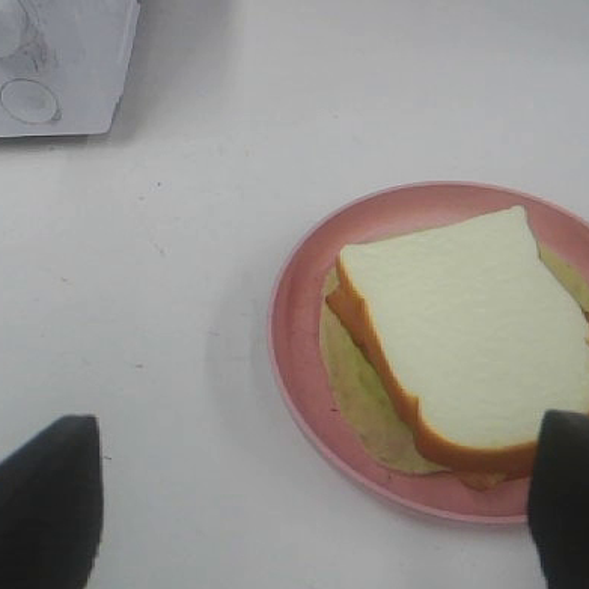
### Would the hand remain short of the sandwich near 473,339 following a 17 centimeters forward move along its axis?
yes

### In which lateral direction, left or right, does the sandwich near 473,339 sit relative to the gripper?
right

